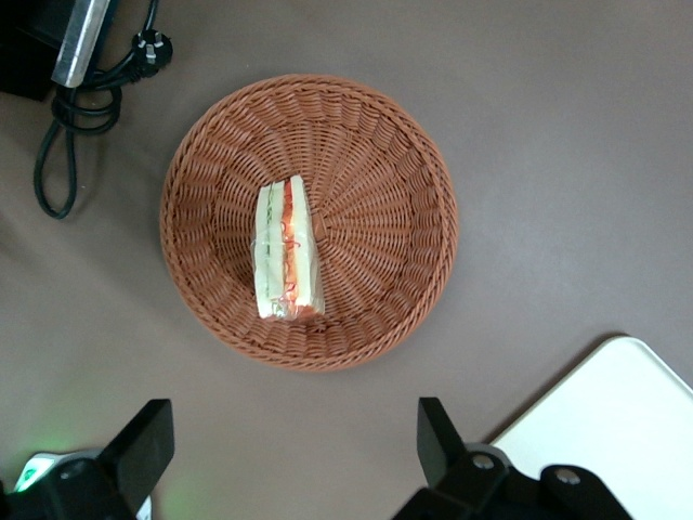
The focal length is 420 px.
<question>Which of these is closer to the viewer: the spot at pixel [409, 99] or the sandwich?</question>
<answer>the sandwich</answer>
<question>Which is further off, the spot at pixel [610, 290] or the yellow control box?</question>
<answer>not visible</answer>
